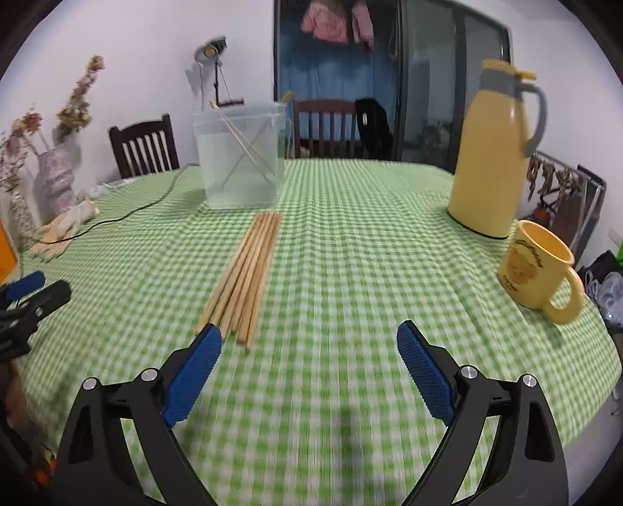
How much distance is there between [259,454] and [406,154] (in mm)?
2399

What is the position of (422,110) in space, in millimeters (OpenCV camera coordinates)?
(1023, -1337, 1706)

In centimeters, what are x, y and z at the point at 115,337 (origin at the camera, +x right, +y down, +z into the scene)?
(-19.0, 7.8, 16.9)

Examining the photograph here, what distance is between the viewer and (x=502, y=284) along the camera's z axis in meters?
0.226

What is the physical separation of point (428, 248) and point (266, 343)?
0.784 feet

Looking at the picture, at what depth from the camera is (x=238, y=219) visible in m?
0.361

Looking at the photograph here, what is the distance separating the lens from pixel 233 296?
21.9 cm

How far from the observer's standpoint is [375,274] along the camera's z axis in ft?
0.825

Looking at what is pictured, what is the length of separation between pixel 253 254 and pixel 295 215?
0.120 meters

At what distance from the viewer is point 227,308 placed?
0.207 metres

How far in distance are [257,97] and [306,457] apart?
204.4cm

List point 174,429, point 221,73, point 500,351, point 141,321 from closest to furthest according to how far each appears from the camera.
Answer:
point 174,429 < point 500,351 < point 141,321 < point 221,73

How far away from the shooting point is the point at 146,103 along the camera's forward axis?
889 mm

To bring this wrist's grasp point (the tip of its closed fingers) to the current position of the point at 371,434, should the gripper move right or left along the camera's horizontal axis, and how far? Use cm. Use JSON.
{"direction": "right", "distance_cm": 3.8}

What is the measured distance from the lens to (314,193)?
447 millimetres

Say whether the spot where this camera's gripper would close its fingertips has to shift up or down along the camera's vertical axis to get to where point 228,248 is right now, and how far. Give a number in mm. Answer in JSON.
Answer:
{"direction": "up", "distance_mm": 49}

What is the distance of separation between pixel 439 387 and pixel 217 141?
1.289 feet

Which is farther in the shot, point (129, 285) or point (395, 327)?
point (129, 285)

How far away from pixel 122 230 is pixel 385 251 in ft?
1.466

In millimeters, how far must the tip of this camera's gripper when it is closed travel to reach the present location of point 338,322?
77

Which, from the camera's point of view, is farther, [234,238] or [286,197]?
[286,197]

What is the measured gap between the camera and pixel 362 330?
192 millimetres

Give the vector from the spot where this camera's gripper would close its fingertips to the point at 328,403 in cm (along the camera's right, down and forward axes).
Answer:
(1.2, 6.2, 1.1)

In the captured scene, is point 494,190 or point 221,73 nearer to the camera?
point 494,190

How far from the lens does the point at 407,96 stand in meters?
1.611

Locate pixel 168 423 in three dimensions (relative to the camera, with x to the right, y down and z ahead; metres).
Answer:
(-0.042, 0.050, 0.050)

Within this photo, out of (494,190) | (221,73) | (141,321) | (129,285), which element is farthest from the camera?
(221,73)
